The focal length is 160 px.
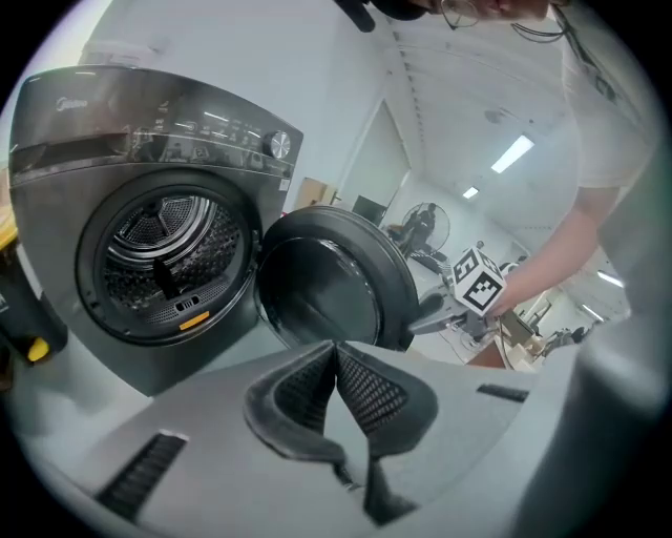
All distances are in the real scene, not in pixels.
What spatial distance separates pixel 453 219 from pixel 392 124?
404.3cm

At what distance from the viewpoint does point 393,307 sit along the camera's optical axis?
0.955 feet

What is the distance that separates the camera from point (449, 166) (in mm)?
3512

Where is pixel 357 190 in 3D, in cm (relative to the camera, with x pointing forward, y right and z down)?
(270.1, 37.3, -135.7)

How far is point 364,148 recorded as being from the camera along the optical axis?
210.5cm

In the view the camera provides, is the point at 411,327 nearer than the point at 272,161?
Yes

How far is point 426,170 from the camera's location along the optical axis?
478.5 cm

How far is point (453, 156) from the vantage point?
287.2cm

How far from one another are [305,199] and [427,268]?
201.59 inches

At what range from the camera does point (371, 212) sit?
2.376 meters

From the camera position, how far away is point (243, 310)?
55.4 cm

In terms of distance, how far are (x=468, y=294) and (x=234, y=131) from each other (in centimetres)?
47.4

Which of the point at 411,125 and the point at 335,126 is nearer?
the point at 335,126

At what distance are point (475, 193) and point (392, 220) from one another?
2.812 m

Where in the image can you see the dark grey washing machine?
[159,263]

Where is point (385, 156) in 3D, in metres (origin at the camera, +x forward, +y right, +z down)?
(2.783, 0.996, -2.233)

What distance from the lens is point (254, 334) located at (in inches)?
26.29

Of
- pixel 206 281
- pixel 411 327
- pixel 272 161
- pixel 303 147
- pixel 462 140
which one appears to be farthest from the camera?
pixel 462 140
